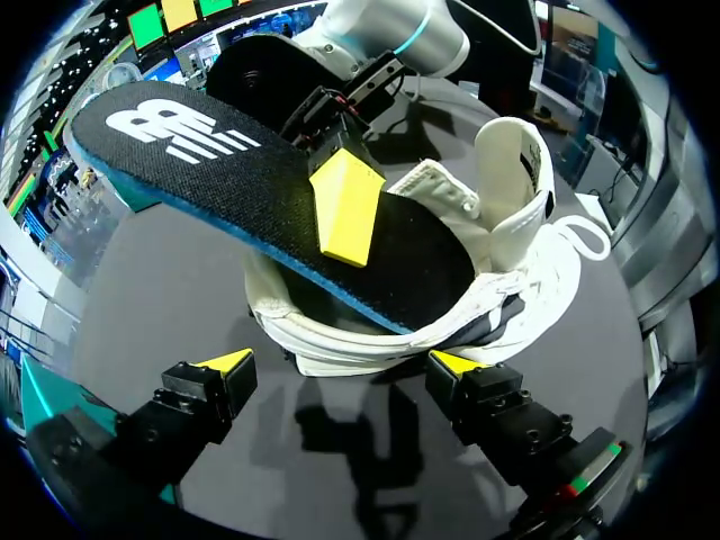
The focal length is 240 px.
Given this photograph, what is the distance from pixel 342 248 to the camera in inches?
3.21

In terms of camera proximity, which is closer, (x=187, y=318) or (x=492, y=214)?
(x=492, y=214)

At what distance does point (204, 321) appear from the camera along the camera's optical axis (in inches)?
8.54

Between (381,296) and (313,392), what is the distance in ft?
0.420

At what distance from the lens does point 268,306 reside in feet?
0.353

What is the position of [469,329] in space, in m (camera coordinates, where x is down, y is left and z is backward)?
(0.035, -0.068, -0.120)

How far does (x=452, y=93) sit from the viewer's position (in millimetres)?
534

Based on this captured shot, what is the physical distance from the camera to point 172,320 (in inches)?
8.67

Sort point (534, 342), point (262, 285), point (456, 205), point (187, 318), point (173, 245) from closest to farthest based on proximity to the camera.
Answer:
point (262, 285) → point (456, 205) → point (534, 342) → point (187, 318) → point (173, 245)

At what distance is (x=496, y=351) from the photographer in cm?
15.4

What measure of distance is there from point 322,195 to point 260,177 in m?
0.024

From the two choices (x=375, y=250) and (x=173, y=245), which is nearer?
(x=375, y=250)

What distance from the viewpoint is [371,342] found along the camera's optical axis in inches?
4.21

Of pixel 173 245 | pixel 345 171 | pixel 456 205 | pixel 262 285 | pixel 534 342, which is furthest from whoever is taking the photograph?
pixel 173 245

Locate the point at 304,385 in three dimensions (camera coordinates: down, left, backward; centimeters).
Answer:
(9.7, 3.8, -17.8)

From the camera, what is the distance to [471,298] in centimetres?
10.2

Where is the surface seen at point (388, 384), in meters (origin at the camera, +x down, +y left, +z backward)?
(0.093, -0.031, -0.173)

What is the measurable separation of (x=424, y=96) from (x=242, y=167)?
0.673 meters

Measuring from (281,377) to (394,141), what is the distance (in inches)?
15.12

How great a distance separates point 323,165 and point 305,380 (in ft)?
0.542

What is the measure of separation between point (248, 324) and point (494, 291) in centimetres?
20.7

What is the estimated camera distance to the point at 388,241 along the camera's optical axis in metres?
0.109

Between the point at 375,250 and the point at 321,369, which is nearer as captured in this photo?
the point at 375,250
